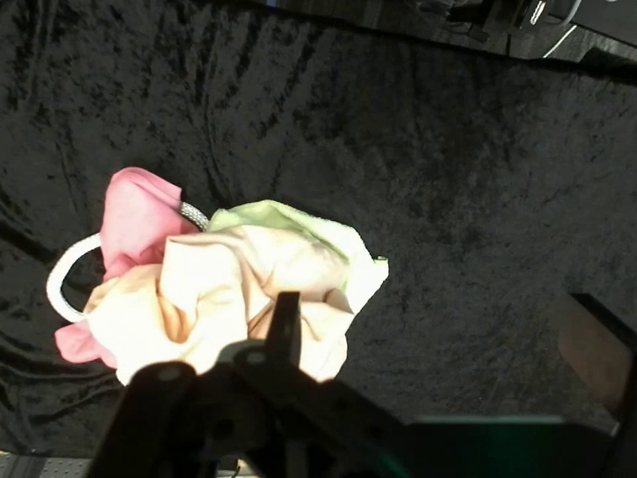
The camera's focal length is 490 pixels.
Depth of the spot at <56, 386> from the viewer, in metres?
0.634 m.

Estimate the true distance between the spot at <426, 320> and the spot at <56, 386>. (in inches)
18.9 in.

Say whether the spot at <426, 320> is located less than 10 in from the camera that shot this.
No.

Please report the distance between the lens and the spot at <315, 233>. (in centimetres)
53.1 cm.

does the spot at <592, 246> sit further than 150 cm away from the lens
No.

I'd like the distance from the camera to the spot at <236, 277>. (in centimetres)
44.1 cm.

